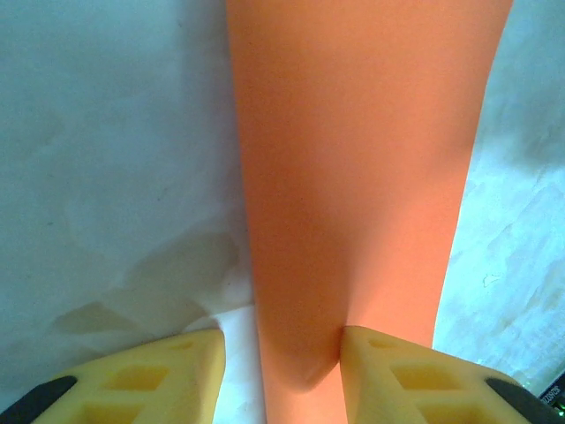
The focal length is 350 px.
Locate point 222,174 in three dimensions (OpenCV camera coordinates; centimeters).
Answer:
(-1.2, -0.9, 7.4)

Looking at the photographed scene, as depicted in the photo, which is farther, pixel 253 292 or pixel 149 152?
pixel 253 292

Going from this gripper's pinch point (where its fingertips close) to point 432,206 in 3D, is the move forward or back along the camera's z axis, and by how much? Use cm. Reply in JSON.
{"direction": "forward", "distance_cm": 2.1}

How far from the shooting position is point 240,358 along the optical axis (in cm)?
9.9

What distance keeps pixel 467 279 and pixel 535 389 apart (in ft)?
0.892

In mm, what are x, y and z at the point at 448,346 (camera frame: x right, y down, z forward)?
(88, 68, 177)

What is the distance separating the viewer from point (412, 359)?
71 mm

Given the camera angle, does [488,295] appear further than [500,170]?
Yes

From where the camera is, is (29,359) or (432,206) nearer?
(29,359)

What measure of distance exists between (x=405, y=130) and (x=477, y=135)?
1.69 inches

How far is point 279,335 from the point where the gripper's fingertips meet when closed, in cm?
0.2

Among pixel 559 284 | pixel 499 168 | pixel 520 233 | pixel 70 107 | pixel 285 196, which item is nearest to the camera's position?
pixel 70 107

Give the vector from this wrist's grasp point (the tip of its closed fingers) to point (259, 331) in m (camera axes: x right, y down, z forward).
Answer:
(-0.005, -0.002, 0.003)

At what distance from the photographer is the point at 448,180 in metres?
0.115

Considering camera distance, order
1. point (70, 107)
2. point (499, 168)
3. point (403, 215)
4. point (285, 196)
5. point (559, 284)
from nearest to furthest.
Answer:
1. point (70, 107)
2. point (285, 196)
3. point (403, 215)
4. point (499, 168)
5. point (559, 284)

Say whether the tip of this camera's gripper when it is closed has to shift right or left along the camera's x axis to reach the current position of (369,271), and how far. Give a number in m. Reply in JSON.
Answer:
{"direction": "right", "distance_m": 0.028}

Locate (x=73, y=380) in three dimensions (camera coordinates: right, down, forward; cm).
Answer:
(-3.7, 3.0, 6.3)

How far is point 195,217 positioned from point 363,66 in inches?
1.98

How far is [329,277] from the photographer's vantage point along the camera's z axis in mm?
96

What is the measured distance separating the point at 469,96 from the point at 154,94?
92 millimetres

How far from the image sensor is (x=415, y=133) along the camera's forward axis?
0.096m

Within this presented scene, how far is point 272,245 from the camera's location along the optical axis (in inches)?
3.31

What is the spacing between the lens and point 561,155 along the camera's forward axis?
16.0 centimetres

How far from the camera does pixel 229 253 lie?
83 mm

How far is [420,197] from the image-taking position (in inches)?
4.29

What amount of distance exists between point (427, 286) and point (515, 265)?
8.3 centimetres
